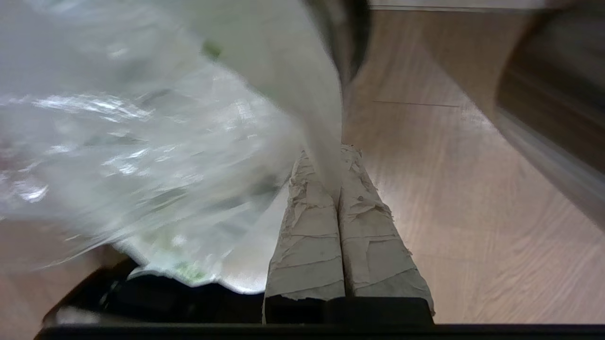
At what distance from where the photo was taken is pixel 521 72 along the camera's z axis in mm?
395

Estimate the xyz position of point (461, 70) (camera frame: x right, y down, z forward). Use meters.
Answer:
(0.223, -0.145, 0.428)

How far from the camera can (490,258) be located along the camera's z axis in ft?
1.871

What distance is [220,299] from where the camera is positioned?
511 millimetres

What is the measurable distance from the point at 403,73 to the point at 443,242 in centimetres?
32.6

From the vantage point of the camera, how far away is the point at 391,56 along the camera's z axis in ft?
1.429

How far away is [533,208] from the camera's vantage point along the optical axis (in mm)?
505

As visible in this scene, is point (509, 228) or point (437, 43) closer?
point (437, 43)

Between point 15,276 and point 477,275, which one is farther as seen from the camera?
point 15,276

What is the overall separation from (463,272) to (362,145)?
0.337m

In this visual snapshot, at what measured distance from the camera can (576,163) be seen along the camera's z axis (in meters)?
0.301

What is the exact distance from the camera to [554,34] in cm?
35.9

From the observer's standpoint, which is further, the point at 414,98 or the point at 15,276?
the point at 15,276

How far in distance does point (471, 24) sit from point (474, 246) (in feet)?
1.256

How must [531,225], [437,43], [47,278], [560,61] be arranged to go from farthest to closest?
[47,278] > [531,225] > [437,43] > [560,61]

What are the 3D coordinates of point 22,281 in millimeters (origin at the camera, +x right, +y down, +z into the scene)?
(-860, 332, 932)

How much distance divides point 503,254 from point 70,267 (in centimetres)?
110.9

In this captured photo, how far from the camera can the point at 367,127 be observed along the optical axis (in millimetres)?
493

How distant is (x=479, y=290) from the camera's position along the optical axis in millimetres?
613

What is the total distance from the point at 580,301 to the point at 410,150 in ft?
1.508

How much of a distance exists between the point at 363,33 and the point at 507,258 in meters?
0.479

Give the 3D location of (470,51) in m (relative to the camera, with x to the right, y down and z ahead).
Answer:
(0.228, -0.166, 0.414)

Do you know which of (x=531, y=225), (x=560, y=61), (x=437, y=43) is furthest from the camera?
(x=531, y=225)
